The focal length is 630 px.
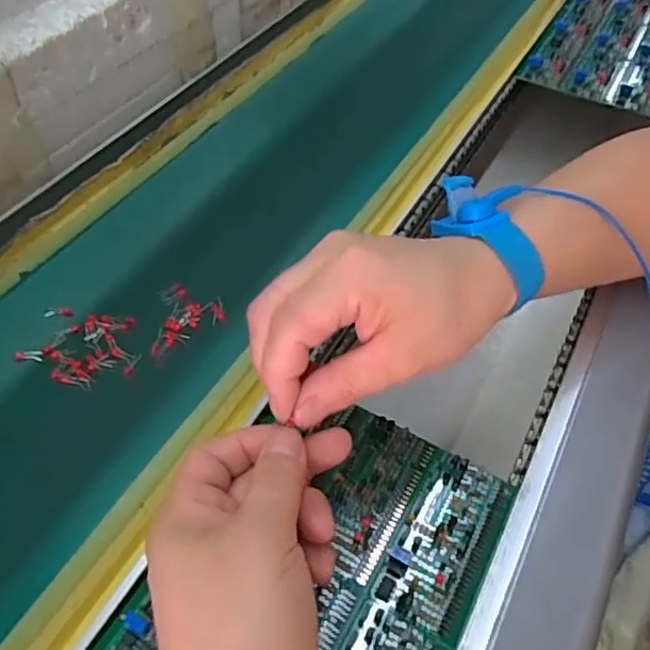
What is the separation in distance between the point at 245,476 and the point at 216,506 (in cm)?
2.7

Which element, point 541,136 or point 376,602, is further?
point 541,136

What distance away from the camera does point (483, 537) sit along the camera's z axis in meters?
0.301

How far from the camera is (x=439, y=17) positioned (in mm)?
635

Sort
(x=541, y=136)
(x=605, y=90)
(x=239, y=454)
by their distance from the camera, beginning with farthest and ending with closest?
(x=541, y=136)
(x=605, y=90)
(x=239, y=454)

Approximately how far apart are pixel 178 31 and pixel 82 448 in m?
0.450

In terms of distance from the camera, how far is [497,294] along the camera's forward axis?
0.876 ft

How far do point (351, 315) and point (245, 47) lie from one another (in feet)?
1.204

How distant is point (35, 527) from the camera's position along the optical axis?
29.4 cm

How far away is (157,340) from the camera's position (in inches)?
13.98

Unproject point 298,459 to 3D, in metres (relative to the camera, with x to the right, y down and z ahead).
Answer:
(-0.010, 0.052, 0.246)

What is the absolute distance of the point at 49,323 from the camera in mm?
363

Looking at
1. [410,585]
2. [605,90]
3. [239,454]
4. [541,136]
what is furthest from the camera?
[541,136]

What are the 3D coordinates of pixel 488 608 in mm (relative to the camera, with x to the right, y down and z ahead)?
(69, 119, 274)

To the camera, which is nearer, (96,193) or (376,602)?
(376,602)

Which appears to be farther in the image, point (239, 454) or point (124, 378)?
point (124, 378)

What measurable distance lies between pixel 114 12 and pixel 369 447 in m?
0.431

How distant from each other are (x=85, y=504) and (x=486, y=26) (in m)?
0.585

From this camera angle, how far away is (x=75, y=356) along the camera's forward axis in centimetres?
34.6

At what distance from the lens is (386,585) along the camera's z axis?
0.286 m

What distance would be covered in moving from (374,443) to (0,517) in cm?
18.5

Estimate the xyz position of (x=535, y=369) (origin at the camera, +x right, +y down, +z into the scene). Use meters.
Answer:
(0.159, 0.033, 0.485)

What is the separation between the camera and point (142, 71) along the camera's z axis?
22.87 inches
